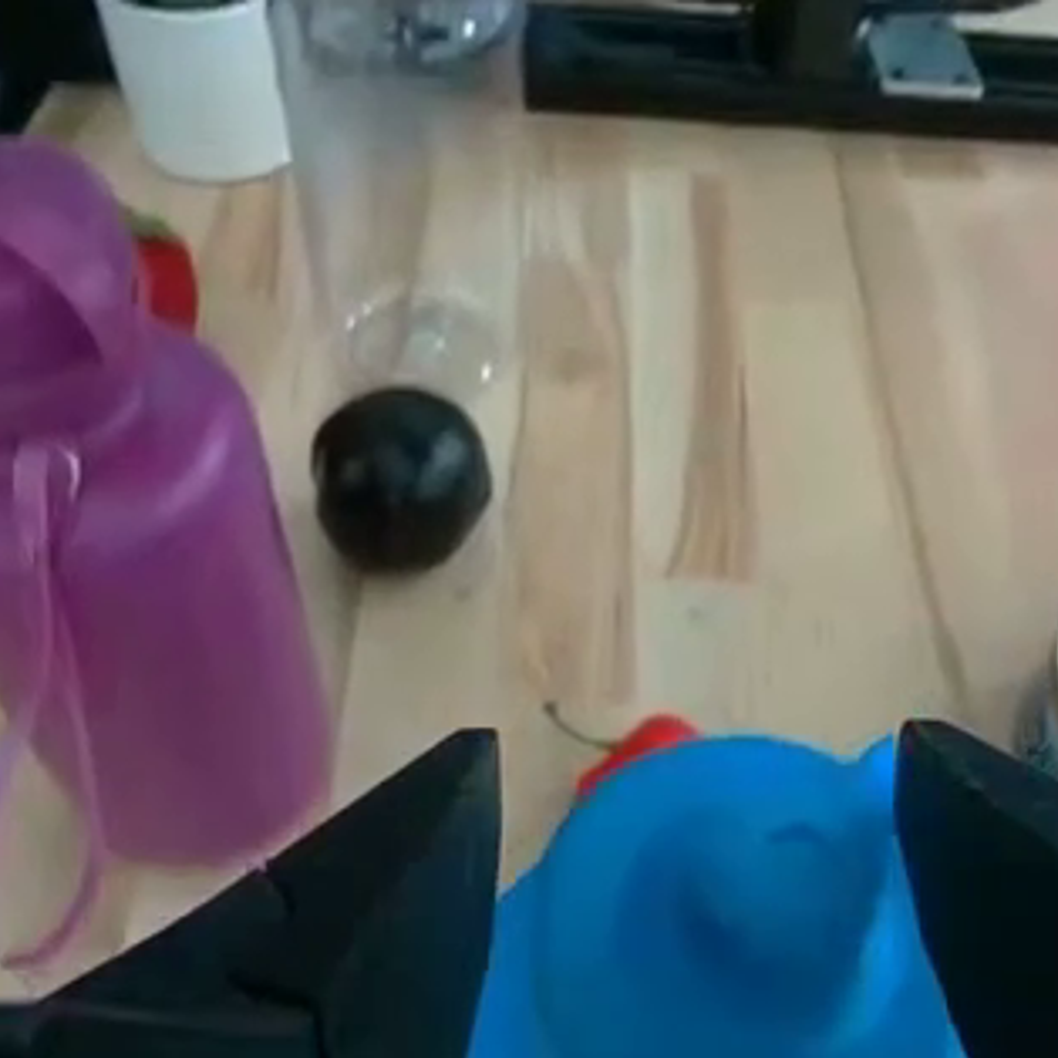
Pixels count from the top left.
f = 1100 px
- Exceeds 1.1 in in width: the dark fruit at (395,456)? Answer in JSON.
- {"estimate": true}
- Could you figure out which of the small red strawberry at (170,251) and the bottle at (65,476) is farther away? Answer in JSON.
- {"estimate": "small red strawberry"}
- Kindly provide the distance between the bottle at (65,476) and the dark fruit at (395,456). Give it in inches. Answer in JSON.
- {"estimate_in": 5.8}
